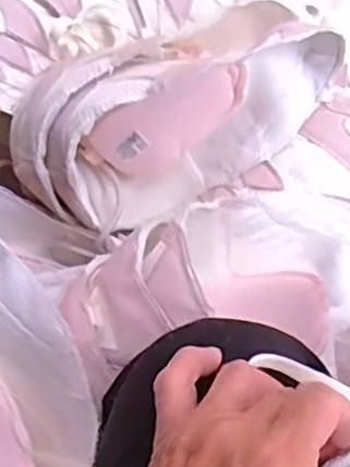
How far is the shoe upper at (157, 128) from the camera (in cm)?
52.0
